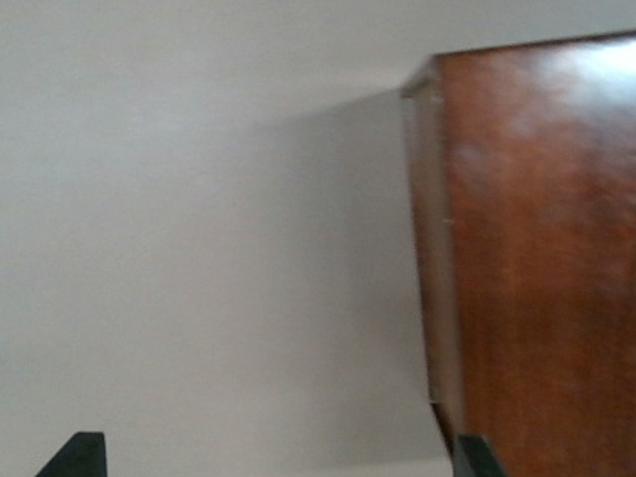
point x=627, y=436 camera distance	0.429 meters
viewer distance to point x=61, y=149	0.625 meters
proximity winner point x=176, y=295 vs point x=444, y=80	Point x=444, y=80
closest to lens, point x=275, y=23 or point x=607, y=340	Point x=607, y=340
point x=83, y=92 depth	0.616 meters
